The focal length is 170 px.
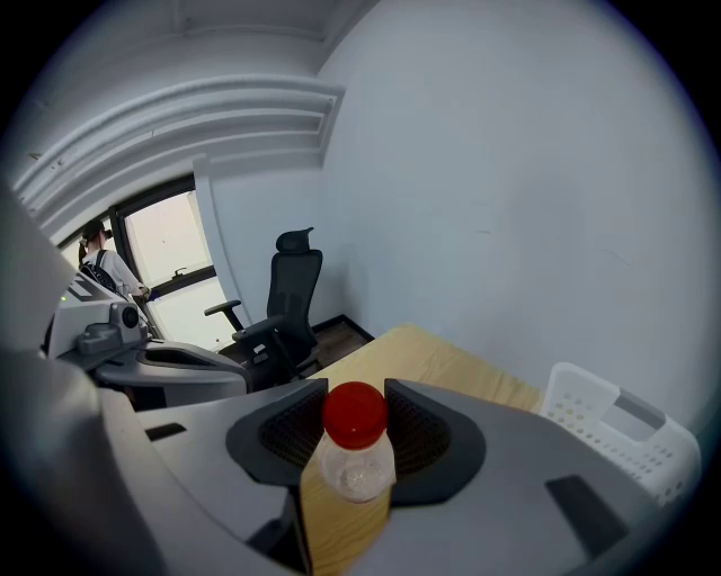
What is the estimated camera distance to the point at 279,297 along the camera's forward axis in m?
1.12

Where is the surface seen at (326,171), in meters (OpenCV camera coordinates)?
(-0.258, -1.016, 1.238)

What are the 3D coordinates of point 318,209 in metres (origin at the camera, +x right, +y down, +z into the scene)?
(-0.346, -0.743, 1.413)

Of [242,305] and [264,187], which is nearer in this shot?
[264,187]

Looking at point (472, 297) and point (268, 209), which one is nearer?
point (472, 297)

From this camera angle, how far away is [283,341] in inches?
40.87

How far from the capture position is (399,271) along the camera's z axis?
3.130ft

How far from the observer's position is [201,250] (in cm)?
115.0

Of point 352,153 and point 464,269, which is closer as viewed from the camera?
point 464,269

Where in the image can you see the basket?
(615, 433)

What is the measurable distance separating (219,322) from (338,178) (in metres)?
1.66

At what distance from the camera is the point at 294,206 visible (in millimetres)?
1299

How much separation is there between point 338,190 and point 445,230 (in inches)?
35.70

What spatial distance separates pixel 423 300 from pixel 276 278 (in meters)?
0.97

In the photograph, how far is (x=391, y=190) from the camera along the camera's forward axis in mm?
799

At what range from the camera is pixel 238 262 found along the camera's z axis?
47.46 inches

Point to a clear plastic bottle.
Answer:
(358,456)

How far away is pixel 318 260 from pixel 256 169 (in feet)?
3.14

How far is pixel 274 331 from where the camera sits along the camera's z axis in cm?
72.6
